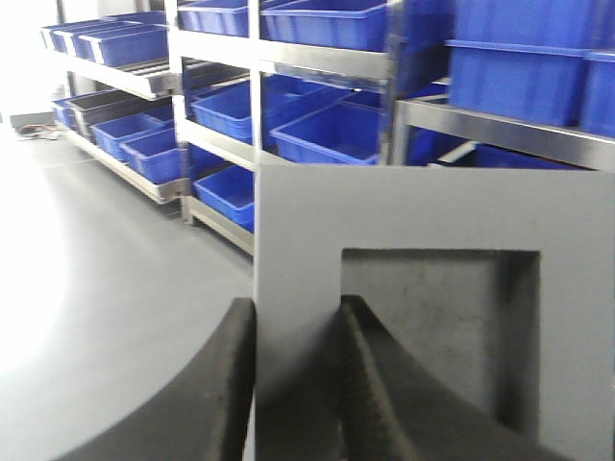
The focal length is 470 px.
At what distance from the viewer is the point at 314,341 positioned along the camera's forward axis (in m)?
0.12

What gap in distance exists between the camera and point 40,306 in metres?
1.89

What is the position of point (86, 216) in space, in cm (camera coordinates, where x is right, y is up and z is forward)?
(-118.7, -4.2, 270.9)

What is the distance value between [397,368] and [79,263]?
237.4 centimetres

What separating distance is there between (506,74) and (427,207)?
1.08 metres

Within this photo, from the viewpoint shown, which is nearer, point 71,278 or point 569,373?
point 569,373

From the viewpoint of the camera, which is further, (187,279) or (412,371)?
(187,279)

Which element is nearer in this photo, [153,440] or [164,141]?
[153,440]

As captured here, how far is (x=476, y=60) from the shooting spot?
1.10 meters

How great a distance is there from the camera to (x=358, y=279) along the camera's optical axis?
0.13 metres

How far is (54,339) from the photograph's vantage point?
1.71 m

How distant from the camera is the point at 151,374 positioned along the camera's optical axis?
1.55m

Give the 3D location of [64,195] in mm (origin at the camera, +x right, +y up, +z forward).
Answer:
(-1454, 87, 3005)

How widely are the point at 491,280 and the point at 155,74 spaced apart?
104.28 inches

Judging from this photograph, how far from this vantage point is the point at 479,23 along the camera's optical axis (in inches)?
41.87

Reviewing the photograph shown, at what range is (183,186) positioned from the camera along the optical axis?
2566 mm

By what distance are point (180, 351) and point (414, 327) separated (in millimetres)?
1648

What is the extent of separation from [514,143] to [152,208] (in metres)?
2.22

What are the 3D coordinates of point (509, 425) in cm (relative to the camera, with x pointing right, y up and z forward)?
(6.2, -6.3, 13.8)

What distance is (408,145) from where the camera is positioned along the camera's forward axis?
50.99 inches

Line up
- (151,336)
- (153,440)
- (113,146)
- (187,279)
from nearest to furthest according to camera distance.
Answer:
(153,440) → (151,336) → (187,279) → (113,146)

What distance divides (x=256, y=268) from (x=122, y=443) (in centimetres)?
5.8

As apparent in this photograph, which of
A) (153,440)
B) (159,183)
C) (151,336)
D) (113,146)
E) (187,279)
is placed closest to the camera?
(153,440)
